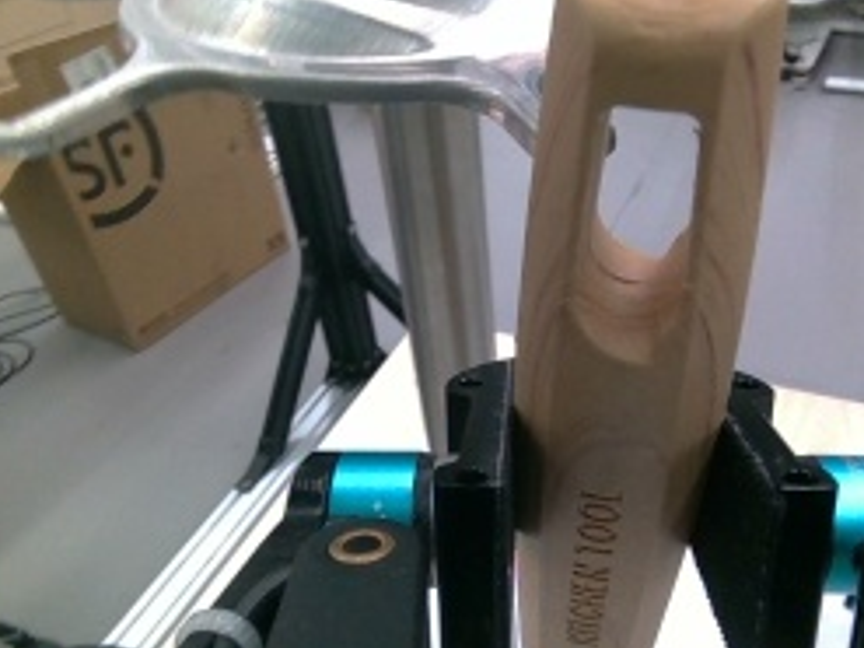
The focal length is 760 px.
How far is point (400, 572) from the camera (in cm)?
6.6
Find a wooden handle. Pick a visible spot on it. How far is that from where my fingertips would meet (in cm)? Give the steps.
Where the fingertips would meet: at (593, 438), depth ~ 11.4 cm
Wooden handle: at (669, 33), depth ~ 7.0 cm
Forward = object depth - fingertip depth = 7.0 - 11.4 = -4.4 cm
Right of the fingertips ~ 0.3 cm
Down from the fingertips ~ -4.0 cm
Total distance = sqrt(forward**2 + right**2 + down**2) = sqrt((-4.4)**2 + 0.3**2 + (-4.0)**2) = 6.0 cm
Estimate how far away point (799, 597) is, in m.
0.080
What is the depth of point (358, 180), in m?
2.325
